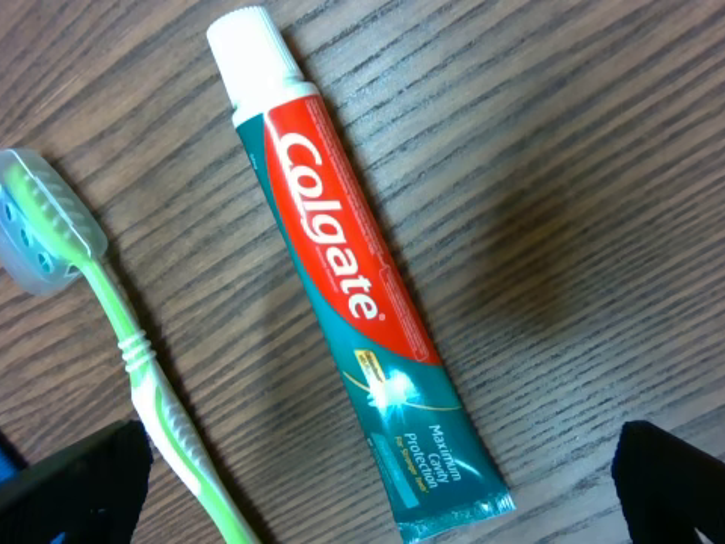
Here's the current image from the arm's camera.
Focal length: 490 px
Operator: Going by depth from the camera, is the point at (183, 218) the nearer one relative to the point at (721, 506)?
Robot: No
Operator: Less than 26 centimeters from the camera: is that where the point at (574, 156) is?
Robot: Yes
Operator: For this image, determine the depth of the point at (59, 103).
Robot: Approx. 13.8 centimeters
Operator: distance from camera to the point at (369, 416)?
Robot: Approx. 12.8 centimeters
Operator: If you stretched a string from the point at (59, 103) straight to the point at (369, 416), how long would it be?
Robot: Approx. 12.2 centimeters
Operator: How long would a straight line from the point at (721, 506) to the point at (574, 156) be?
Robot: Approx. 8.1 centimeters
Operator: What is the depth value of the point at (239, 213)?
Robot: Approx. 13.6 centimeters
